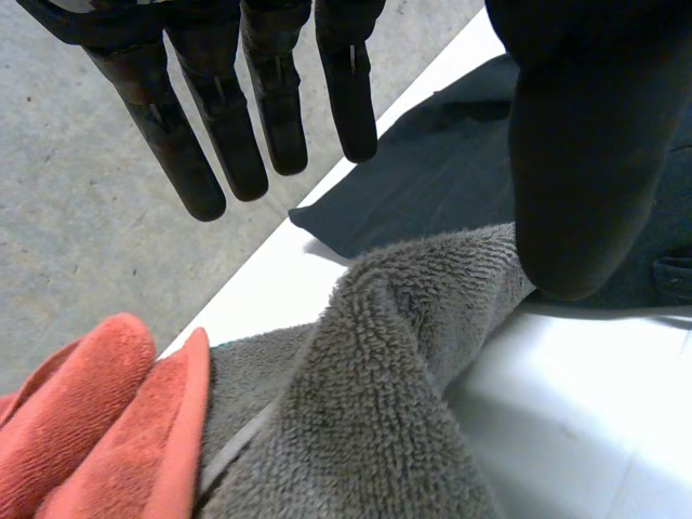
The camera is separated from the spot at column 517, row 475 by six inches.
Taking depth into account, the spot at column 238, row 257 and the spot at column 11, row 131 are twelve inches apart.
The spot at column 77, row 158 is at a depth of twenty-one inches.
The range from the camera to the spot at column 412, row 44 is thirty inches.
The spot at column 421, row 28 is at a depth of thirty-one inches.
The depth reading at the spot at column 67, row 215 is twenty-one inches.
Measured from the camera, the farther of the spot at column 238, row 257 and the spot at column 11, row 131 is the spot at column 238, row 257.
